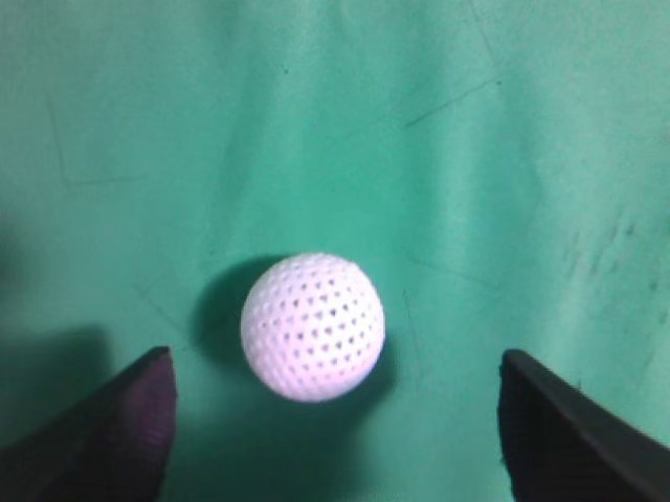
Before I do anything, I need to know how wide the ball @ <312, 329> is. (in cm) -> 4 centimetres
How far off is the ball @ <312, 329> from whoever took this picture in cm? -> 13 centimetres
